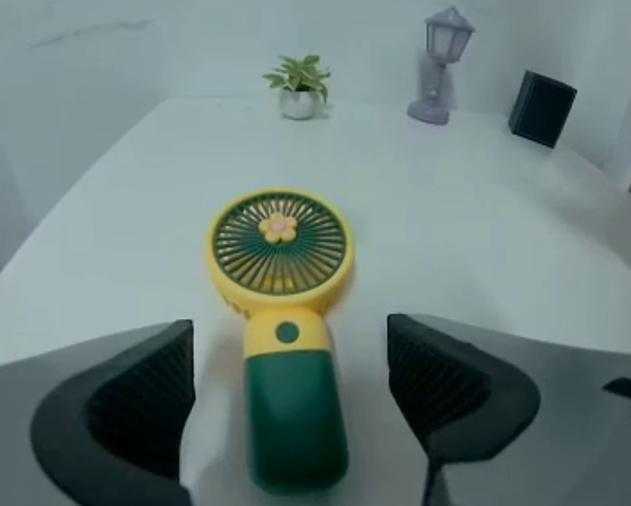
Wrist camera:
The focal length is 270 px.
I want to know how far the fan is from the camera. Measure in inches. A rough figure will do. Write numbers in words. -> Four inches.
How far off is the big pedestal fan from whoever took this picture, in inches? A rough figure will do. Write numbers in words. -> Not visible.
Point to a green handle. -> (294, 413)
